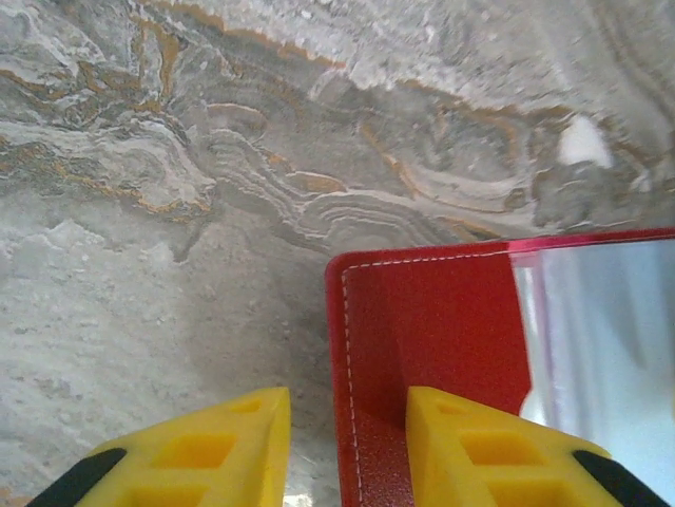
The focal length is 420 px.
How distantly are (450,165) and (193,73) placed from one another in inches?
3.11

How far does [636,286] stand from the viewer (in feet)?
0.447

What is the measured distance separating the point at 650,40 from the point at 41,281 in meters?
0.210

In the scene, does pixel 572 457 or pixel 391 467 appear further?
pixel 391 467

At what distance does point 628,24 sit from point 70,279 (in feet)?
0.646

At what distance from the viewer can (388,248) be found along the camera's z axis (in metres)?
0.123

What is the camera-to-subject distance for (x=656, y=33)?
14.9 centimetres

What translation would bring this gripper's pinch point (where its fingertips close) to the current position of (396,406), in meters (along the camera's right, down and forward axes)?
(0.013, 0.005, 0.015)

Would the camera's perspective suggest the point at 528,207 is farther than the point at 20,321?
Yes

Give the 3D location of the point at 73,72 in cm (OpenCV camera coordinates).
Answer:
(-6.9, -4.6, 10.5)

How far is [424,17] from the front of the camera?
0.420ft

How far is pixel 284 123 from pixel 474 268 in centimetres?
6.8

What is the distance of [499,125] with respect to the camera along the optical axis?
133 mm

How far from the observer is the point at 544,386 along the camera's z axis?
0.125 meters

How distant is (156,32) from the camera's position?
0.360 ft

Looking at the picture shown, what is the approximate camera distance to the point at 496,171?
0.132 meters

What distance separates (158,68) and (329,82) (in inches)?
1.83

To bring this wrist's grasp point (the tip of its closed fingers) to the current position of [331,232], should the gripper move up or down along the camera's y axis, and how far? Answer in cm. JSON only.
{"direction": "up", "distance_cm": 4.1}

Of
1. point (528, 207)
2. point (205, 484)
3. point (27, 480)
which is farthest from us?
point (528, 207)

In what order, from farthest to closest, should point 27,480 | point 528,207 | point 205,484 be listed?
point 528,207, point 27,480, point 205,484

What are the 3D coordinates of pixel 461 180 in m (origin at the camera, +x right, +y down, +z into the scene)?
(0.037, -0.023, 0.129)

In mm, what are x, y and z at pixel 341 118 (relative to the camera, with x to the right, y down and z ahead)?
(0, -39, 121)

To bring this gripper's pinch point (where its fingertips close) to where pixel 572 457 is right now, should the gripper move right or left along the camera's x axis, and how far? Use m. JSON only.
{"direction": "right", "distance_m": 0.032}

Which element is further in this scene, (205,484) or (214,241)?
(214,241)

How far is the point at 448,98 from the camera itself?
5.08 inches

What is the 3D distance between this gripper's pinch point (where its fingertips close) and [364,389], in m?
0.014
